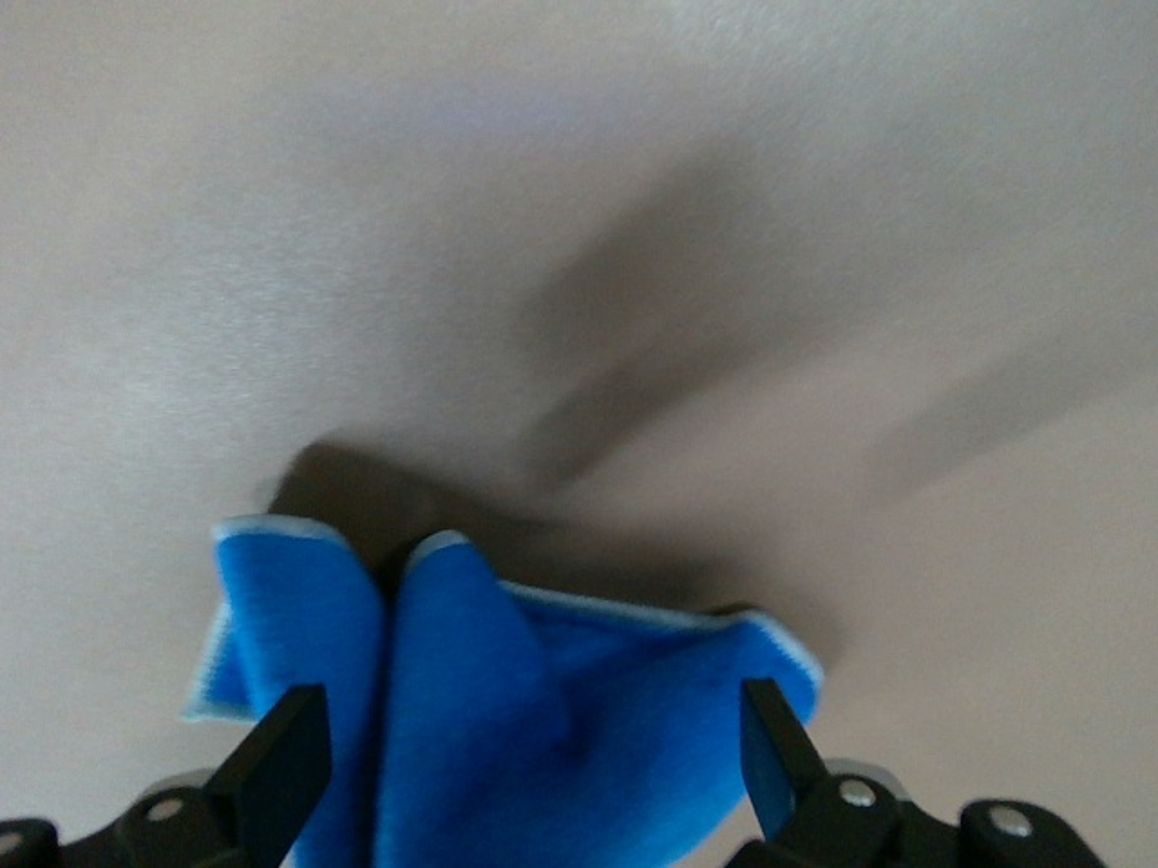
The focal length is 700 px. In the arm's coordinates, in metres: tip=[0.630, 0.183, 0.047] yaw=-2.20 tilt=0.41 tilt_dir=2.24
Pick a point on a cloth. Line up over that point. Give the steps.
Cloth: pixel (516, 724)
Where the gripper would land: (564, 554)
Gap right in the image ≈ -0.008 m
Gap up in the image ≈ -0.022 m
Image right, in the arm's axes = (cos(yaw), sin(yaw)) = (cos(-2.20), sin(-2.20)) = (-0.589, -0.808)
Image up, in the arm's axes = (-sin(yaw), cos(yaw)) = (0.808, -0.589)
Move = gap right × image right + gap up × image up = -0.008 × (-0.589, -0.808) + (-0.022) × (0.808, -0.589) = (-0.013, 0.019) m
Target = tip + move = (0.630, 0.183) + (-0.013, 0.019) = (0.617, 0.202) m
Length of the move = √((-0.013)² + 0.019²) = 0.023 m
Lined up to begin with (within 0.02 m)? 0.023 ≥ 0.02, so no
